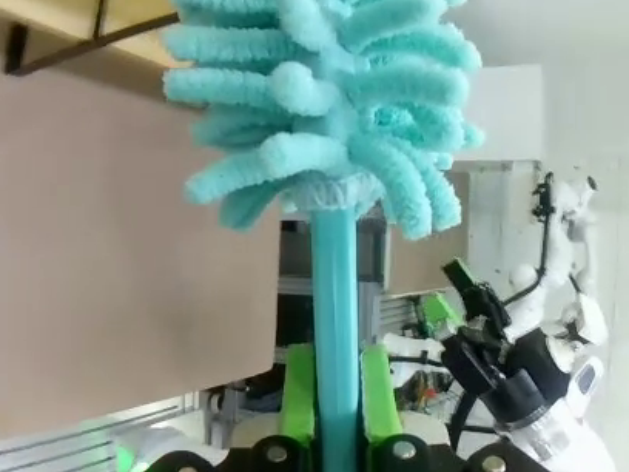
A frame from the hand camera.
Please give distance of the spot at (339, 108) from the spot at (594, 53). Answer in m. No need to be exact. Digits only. 3.31
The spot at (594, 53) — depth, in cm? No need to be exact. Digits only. 282
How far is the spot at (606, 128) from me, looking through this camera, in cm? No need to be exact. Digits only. 292
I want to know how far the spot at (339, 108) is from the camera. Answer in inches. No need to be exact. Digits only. 4
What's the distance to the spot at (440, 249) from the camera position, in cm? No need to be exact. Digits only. 240
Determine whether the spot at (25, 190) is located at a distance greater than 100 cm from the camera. No.
